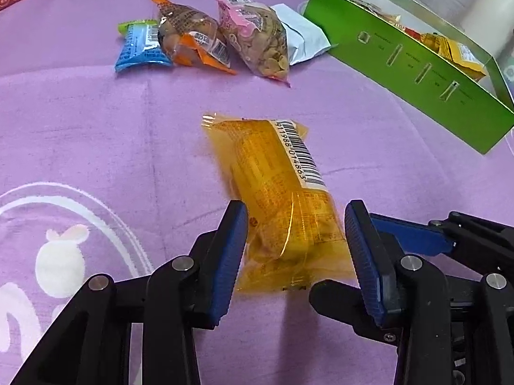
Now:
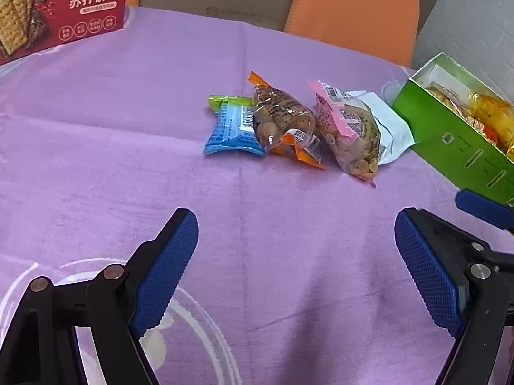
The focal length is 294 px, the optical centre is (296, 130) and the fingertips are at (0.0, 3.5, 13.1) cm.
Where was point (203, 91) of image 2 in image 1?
[115, 21]
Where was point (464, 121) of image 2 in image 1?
[382, 20]
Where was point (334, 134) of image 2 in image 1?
[235, 32]
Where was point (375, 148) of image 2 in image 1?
[282, 45]
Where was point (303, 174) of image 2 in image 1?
[214, 80]
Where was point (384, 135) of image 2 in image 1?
[293, 36]
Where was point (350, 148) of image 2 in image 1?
[252, 43]
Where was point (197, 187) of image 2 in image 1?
[109, 103]
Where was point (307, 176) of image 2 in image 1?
[218, 81]
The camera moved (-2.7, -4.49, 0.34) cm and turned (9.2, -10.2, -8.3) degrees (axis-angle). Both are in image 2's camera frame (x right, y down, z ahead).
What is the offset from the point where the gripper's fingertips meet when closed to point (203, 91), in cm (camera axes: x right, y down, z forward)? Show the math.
Same point in image 1: (115, 21)
Lens distortion: too large to triangulate
Depth by eye ≈ 27.3 cm
Right of the camera ≈ -9.0 cm
Down from the camera ≈ -3.8 cm
Offset = (right, down, depth) - fingertips = (-9.0, -3.8, 27.3) - (0.0, 3.5, 13.1) = (-9.0, -7.3, 14.2) cm
Between the fingers? no
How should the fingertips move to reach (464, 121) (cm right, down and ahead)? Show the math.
Same point in image 1: (382, 20)
Lens distortion: too large to triangulate
Depth by eye ≈ 26.5 cm
Right of the camera ≈ 17.2 cm
Down from the camera ≈ -0.9 cm
Offset = (right, down, depth) - fingertips = (17.2, -0.9, 26.5) - (0.0, 3.5, 13.1) = (17.2, -4.4, 13.4) cm
Between the fingers? no
